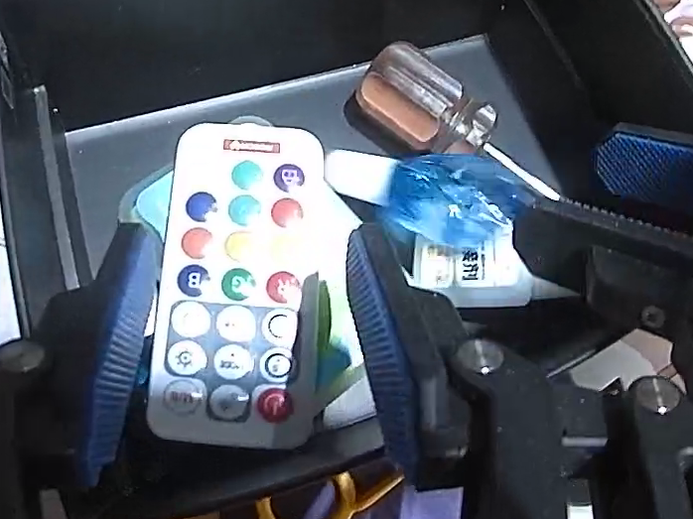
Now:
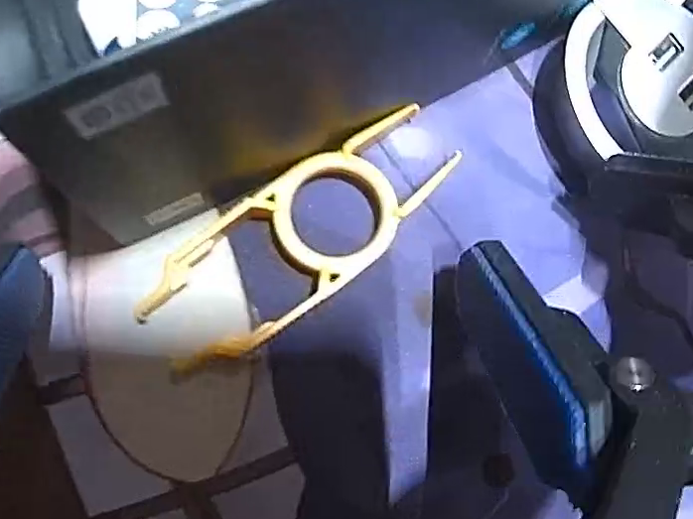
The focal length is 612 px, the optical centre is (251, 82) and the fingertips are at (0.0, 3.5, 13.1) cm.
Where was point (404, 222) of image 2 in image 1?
[359, 513]
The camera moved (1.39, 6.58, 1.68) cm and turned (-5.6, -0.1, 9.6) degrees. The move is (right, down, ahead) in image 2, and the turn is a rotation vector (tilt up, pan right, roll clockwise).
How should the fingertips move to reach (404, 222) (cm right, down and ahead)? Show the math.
Match in image 1: (359, 513)
Lens distortion: too large to triangulate
Depth by eye ≈ 13.3 cm
Right of the camera ≈ 3.5 cm
Down from the camera ≈ 3.2 cm
Offset = (right, down, depth) − fingertips = (3.5, 3.2, 13.3) − (0.0, 3.5, 13.1) = (3.5, -0.3, 0.2) cm
Would closing now pinch that exact spot? maybe
